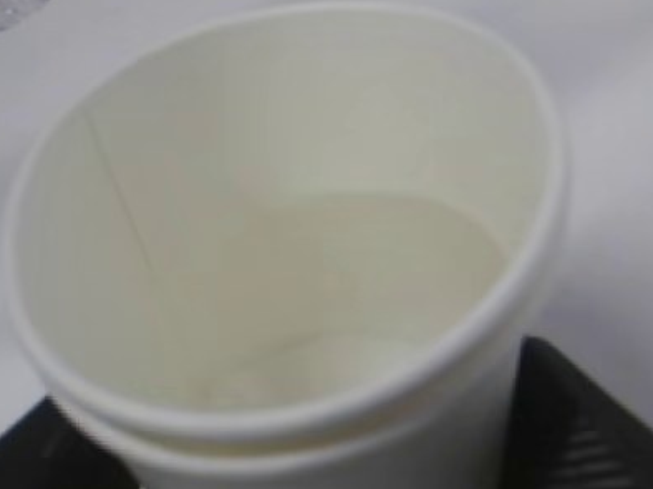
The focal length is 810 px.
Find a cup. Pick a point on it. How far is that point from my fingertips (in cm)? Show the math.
Where the fingertips would meet: pixel (318, 386), depth ≈ 12.1 cm
Cup: pixel (280, 246), depth ≈ 15.0 cm
Ahead = object depth - fingertip depth = 15.0 - 12.1 = 2.9 cm
Right of the fingertips ≈ -0.7 cm
Down from the fingertips ≈ -2.0 cm
Distance = √(ahead² + right² + down²) = √(2.9² + (-0.7)² + (-2.0)²) = 3.6 cm
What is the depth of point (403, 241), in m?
0.145
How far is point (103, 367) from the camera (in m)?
0.105
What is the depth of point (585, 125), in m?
0.248
